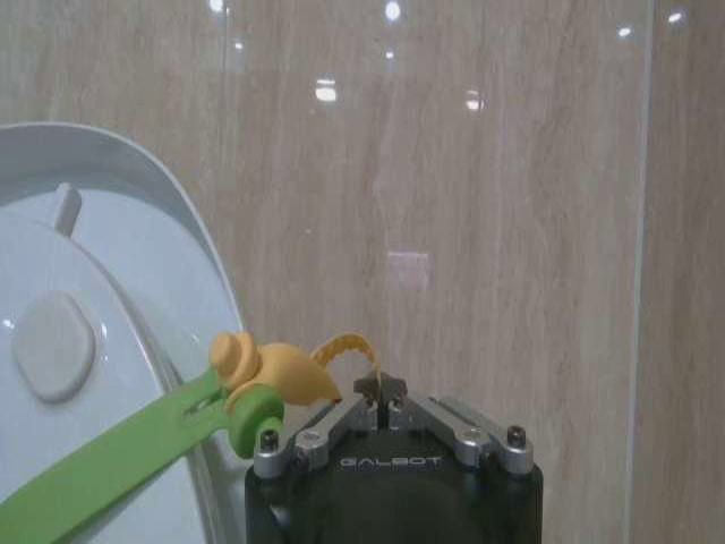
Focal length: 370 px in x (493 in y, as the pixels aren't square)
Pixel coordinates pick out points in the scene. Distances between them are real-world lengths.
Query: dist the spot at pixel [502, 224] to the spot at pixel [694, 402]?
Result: Estimated: 22.0 cm.
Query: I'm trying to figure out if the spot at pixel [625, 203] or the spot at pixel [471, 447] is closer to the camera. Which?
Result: The spot at pixel [471, 447], by the look of it.
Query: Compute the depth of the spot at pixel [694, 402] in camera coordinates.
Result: 34.4 cm or so.
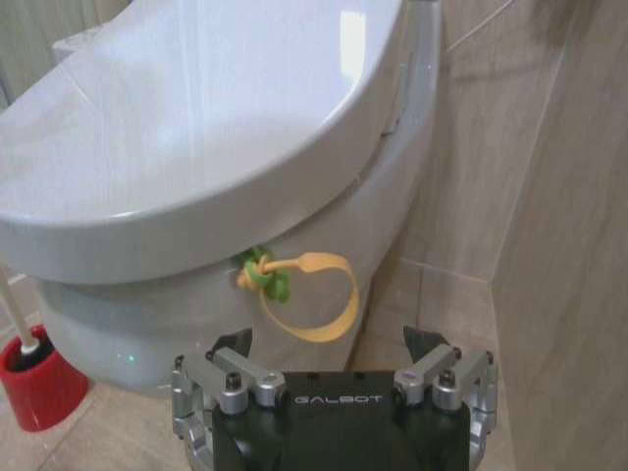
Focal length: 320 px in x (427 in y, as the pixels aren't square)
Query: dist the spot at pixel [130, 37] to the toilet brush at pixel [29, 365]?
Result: Estimated: 51.0 cm.
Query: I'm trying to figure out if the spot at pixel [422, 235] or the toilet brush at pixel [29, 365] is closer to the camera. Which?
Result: The toilet brush at pixel [29, 365], by the look of it.
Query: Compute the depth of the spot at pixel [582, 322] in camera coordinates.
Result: 43.3 cm or so.
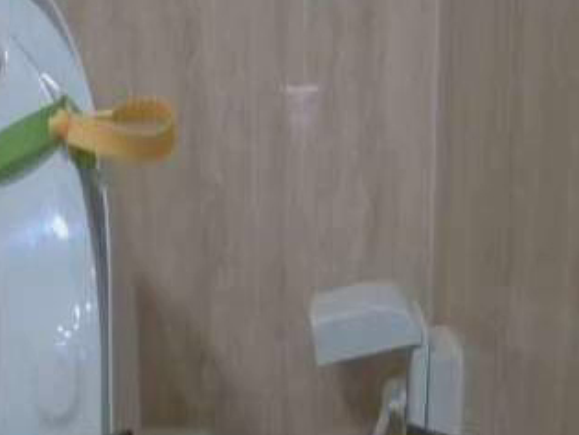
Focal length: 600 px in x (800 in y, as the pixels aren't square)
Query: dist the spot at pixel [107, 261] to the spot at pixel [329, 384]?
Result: Estimated: 41.9 cm.
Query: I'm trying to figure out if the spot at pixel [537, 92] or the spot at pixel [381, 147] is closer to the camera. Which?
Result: The spot at pixel [537, 92], by the look of it.
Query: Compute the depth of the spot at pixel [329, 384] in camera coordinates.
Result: 78.6 cm or so.
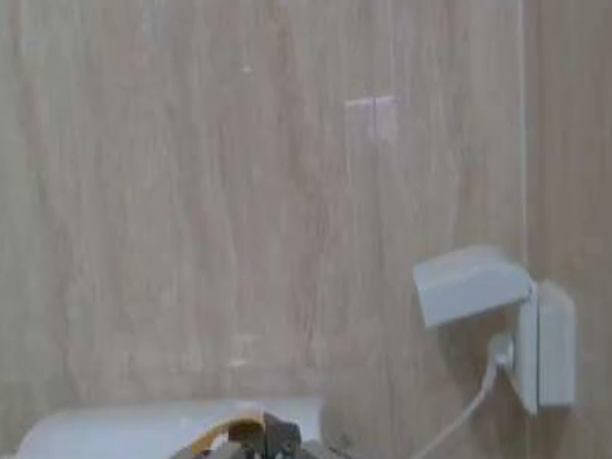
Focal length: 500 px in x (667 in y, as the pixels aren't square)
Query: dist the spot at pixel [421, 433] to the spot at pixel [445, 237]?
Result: Estimated: 22.1 cm.
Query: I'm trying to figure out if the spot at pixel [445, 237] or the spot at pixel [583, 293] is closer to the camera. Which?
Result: The spot at pixel [583, 293], by the look of it.
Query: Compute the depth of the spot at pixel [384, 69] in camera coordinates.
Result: 70.5 cm or so.
